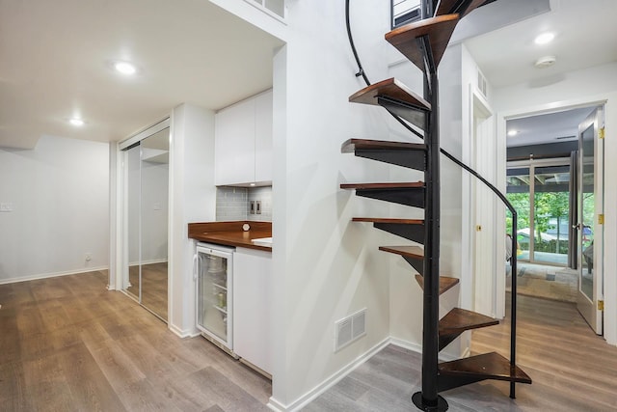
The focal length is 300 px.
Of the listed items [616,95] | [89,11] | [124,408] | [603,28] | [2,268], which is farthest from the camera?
[2,268]

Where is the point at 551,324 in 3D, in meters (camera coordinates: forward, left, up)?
(3.00, -2.45, -1.20)

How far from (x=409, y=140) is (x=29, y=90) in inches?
124

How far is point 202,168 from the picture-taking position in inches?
114

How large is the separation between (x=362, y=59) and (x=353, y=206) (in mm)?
1174

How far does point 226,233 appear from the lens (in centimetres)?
296

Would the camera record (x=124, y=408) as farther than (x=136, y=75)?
No

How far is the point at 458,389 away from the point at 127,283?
162 inches

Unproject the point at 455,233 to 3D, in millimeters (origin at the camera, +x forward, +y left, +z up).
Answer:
(2312, -1142, -210)

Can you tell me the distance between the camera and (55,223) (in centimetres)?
504

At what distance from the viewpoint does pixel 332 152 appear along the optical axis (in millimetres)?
2041

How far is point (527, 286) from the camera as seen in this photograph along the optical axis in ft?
14.8

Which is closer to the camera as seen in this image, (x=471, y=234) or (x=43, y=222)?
(x=471, y=234)

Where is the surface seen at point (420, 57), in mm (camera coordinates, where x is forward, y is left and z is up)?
(1527, -576, 762)

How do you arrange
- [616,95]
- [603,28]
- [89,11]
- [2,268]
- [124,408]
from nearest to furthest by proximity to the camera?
1. [89,11]
2. [124,408]
3. [603,28]
4. [616,95]
5. [2,268]

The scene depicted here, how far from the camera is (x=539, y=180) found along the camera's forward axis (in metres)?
6.45

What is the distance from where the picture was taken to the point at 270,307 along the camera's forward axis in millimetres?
1959

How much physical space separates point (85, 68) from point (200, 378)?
2284mm

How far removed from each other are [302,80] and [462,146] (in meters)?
1.33

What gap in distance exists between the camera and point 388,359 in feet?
7.64

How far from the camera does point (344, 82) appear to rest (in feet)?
7.06

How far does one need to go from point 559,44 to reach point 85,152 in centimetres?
672
